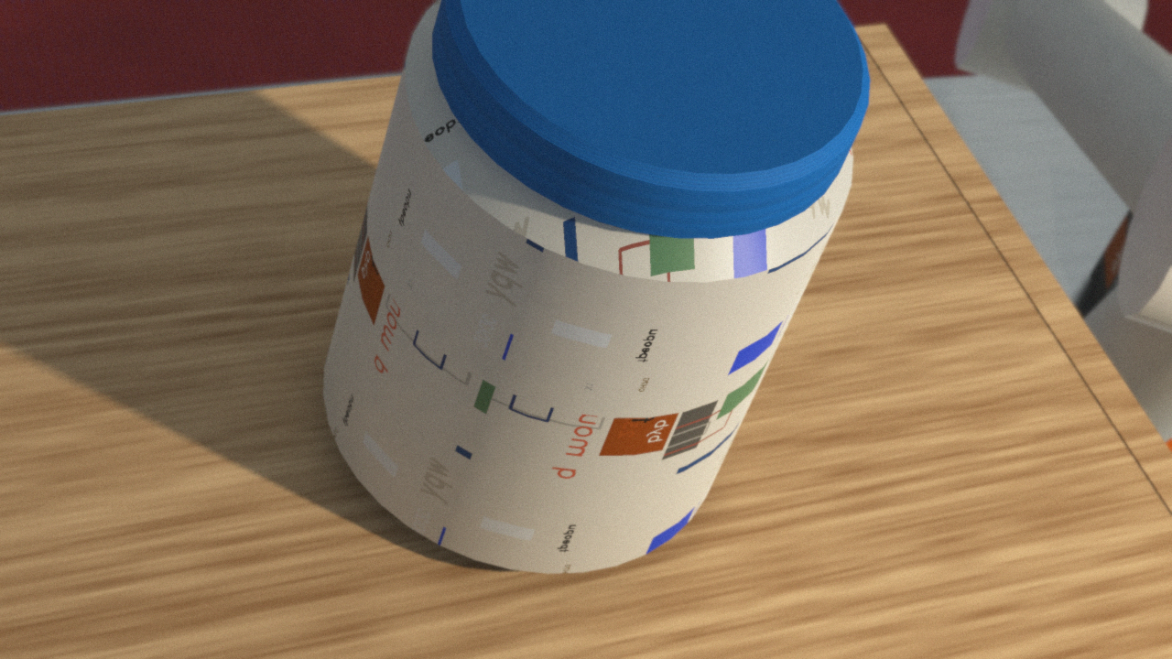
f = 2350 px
Is the distance from the camera to the surface at (953, 48) smaller than the distance from the camera to the surface at (749, 208)? Return a boolean. False
Is the distance from the camera to the jar near (585, 263) smaller than the distance from the camera to the surface at (982, 46)? Return a boolean. True
Is the distance from the camera to the surface at (836, 81) smaller than the distance from the camera to the surface at (825, 393)? Return a boolean. True
Is the distance from the camera to the surface at (971, 34) smaller than the distance from the camera to the surface at (303, 181)? Return a boolean. False
Estimate, in the real 3D scene, the distance from the surface at (749, 208) to the jar near (585, 263). Roughly is fine. Reply in plain English. About 28 millimeters apart.
Calculate the distance from the surface at (303, 181) to the surface at (825, 393). Roughly is fine. Reply in plain English. Looks like 120 millimeters.
